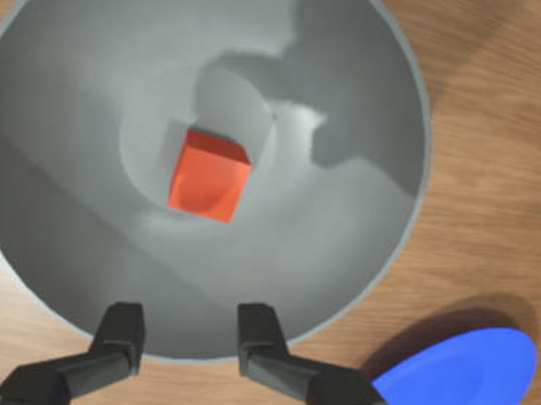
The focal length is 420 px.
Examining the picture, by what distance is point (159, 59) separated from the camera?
0.512 ft

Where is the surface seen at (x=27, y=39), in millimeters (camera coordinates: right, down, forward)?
(-78, -55, 115)

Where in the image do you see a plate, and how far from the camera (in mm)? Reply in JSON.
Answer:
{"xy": [450, 398], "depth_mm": 286}

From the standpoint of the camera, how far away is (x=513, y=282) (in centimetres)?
25.1

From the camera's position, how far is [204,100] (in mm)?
167

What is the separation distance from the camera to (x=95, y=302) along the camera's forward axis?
162 mm

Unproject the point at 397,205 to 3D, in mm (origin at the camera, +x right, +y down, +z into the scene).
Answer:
(50, 1, 160)

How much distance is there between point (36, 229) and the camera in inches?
5.88

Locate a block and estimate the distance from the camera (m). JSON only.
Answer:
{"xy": [208, 177], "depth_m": 0.154}

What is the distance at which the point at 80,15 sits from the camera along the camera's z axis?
0.12 m

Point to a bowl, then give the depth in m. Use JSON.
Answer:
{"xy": [214, 68], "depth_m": 0.162}

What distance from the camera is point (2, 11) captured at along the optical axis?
0.14 meters

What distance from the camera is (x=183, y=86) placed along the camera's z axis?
0.16m
